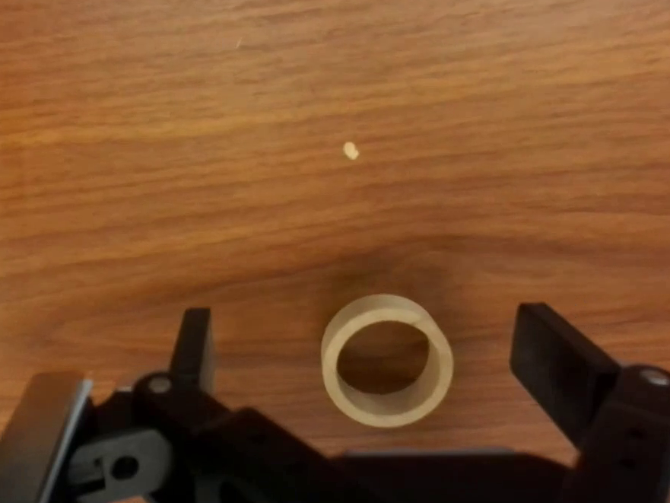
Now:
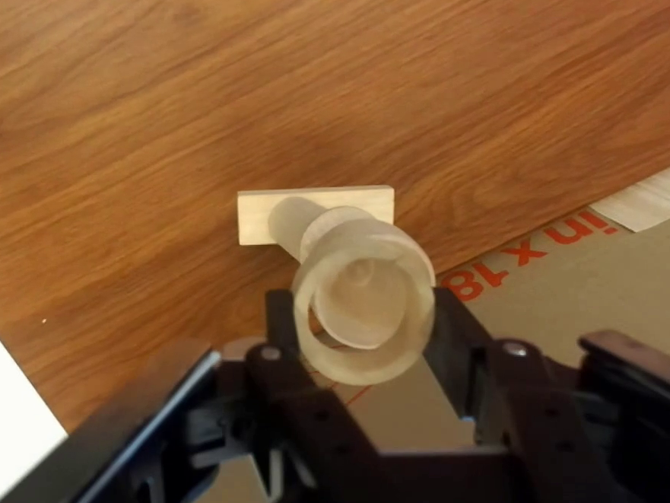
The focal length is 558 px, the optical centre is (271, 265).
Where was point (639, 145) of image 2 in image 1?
out of view
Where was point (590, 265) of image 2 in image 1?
out of view
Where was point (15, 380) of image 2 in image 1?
out of view
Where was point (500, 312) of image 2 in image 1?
out of view
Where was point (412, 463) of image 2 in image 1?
on the gripper
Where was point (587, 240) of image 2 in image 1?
out of view
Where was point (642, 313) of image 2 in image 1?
out of view
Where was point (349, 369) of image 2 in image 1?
moved
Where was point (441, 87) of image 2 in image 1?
out of view
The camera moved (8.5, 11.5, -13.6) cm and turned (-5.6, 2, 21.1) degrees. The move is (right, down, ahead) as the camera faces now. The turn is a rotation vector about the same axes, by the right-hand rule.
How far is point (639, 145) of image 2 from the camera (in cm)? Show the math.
In image 1: out of view, so can't triangulate
Estimated depth ≈ 36.4 cm
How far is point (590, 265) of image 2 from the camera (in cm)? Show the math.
In image 1: out of view, so can't triangulate
Estimated depth ≈ 35.2 cm
